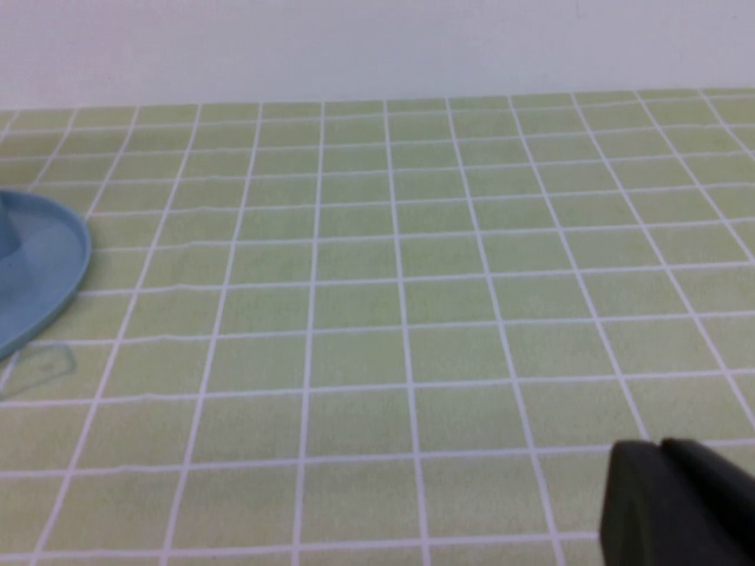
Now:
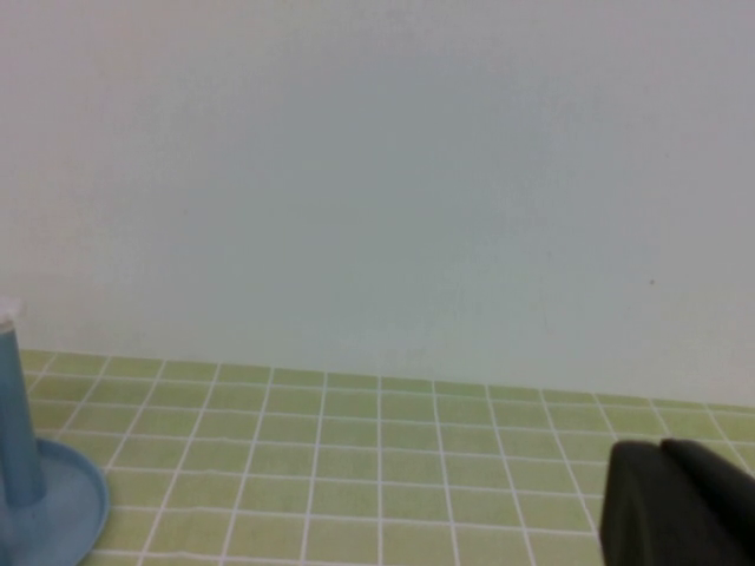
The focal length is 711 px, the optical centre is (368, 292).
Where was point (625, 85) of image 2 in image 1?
out of view
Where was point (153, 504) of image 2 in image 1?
[143, 244]
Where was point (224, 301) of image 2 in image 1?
[192, 23]
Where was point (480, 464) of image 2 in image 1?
[506, 173]
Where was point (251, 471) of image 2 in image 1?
[248, 205]
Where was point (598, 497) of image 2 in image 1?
[644, 191]
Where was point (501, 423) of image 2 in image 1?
[529, 132]
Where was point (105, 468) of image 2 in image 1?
[85, 215]
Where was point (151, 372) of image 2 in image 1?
[125, 120]
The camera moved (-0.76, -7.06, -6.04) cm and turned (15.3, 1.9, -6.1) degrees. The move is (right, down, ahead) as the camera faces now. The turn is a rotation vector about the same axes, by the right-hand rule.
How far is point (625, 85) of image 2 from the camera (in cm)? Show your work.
Match in image 1: out of view, so can't triangulate
Estimated depth: about 51.2 cm
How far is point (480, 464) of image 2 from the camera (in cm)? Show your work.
Match in image 1: (506, 173)
Lens distortion: small
Without the rotation = (506, 173) rotated by (-15.3, -1.9, 6.1) degrees = (482, 378)
Parallax in y = 378 - 464 = -86 px
Pixels from centre = 378 - 292 = 86 px
Depth = (focal length * move down - pixels from centre * move ahead) / parallax = (711 * (-7.06) - 86 * (-6.04)) / (-86) = (-5019.66 - (-519.44)) / (-86) = -4500.22 / (-86) = 52.3 cm
